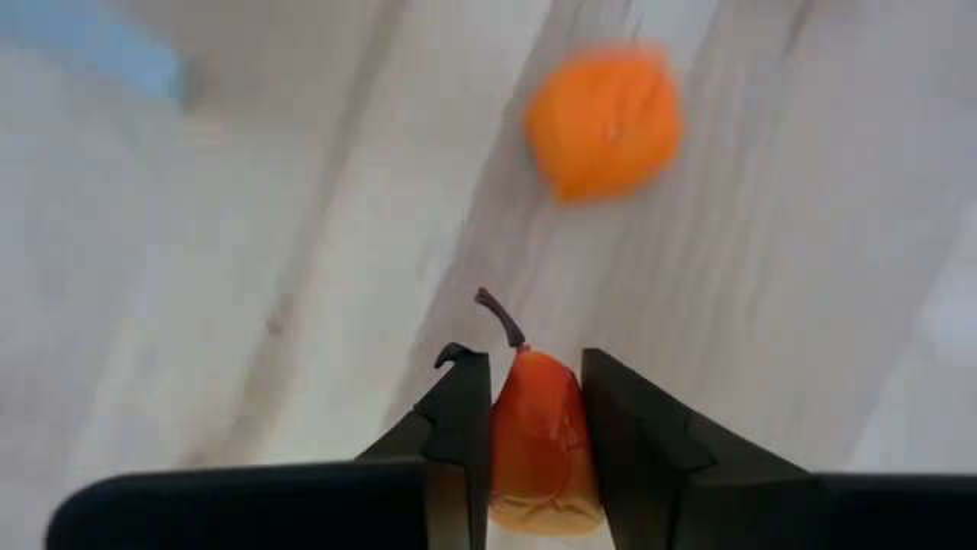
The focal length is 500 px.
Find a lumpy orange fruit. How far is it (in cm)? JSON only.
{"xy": [605, 113], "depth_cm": 12.8}
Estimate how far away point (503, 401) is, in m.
0.100
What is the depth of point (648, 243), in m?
0.158
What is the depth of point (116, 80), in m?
0.159
